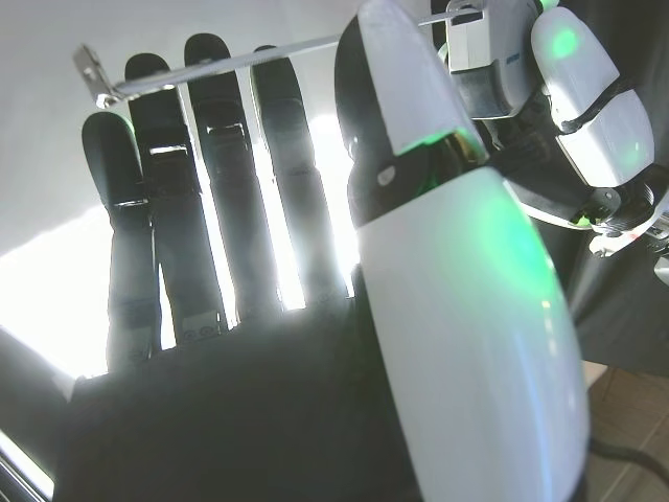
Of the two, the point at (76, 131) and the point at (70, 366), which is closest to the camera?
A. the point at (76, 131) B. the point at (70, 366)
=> A. the point at (76, 131)
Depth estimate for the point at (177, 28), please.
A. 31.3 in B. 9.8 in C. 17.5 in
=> B. 9.8 in
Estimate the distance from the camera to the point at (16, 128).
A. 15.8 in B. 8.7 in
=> B. 8.7 in
